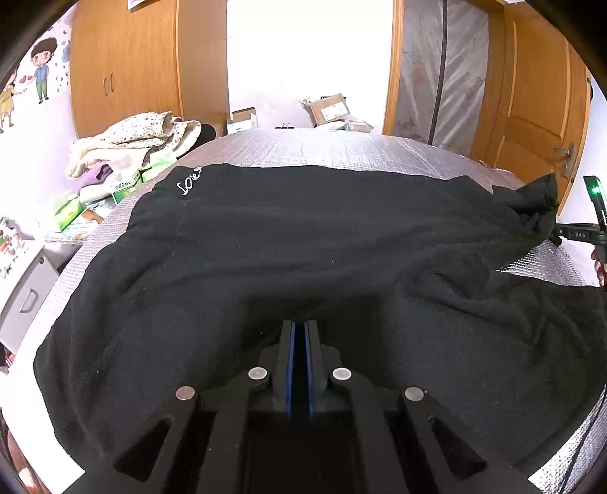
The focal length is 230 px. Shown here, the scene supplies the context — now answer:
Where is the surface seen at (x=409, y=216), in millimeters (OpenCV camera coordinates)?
(106, -49, 209)

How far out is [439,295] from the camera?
0.145m

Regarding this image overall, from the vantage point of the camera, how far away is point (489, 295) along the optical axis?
0.146 meters

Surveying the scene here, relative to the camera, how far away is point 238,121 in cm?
116.0

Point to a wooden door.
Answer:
(531,113)

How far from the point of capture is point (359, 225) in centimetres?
19.3

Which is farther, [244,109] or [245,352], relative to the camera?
[244,109]

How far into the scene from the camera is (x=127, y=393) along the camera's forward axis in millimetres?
90

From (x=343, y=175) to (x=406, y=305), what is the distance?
17.6 cm

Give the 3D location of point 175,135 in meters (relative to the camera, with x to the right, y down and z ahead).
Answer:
(-0.410, -0.429, 0.590)

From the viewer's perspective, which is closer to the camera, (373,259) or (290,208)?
(373,259)

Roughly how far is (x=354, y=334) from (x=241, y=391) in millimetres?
80

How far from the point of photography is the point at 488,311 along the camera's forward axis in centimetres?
13.4

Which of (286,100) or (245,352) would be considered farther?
(286,100)

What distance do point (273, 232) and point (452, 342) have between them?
15.3 centimetres

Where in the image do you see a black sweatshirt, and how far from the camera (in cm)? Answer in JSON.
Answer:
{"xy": [303, 236], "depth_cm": 18.0}

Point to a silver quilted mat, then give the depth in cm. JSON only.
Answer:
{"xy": [341, 148], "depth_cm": 37.2}

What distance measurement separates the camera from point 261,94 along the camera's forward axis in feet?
3.604

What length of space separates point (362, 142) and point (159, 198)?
1.284 ft

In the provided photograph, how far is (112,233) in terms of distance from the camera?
0.208 m
